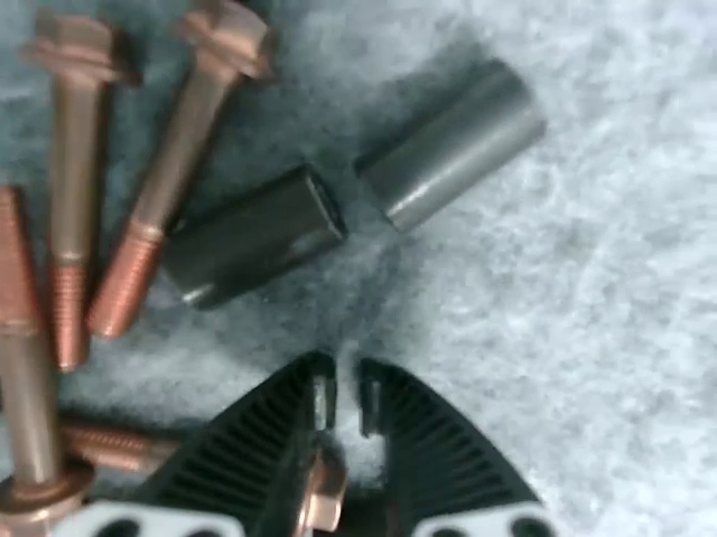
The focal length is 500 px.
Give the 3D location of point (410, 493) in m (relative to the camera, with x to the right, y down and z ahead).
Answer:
(0.006, 0.037, 0.083)

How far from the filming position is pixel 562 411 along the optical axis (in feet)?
0.39

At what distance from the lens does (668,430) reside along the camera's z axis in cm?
12.0

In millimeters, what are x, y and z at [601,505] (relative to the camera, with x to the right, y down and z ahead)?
(57, 59, 126)

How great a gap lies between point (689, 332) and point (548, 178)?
4.8cm

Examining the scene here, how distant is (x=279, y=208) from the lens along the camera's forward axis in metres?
0.09

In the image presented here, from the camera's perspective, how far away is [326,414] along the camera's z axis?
0.11m

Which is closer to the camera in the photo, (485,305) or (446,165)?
(446,165)

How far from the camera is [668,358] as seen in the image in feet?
0.38

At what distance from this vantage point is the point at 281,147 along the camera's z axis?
103 millimetres

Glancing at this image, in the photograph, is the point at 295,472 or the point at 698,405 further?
the point at 698,405

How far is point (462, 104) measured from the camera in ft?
0.29

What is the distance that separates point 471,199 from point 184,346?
2.85 inches

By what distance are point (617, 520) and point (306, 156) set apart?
0.385 feet

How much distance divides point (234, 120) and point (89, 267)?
0.146 ft

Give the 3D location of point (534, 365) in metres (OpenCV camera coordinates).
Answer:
(0.037, 0.022, 0.115)

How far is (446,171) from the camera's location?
0.09m

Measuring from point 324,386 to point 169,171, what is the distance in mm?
53

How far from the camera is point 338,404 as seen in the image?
0.12 metres

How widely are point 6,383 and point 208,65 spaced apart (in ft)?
0.25
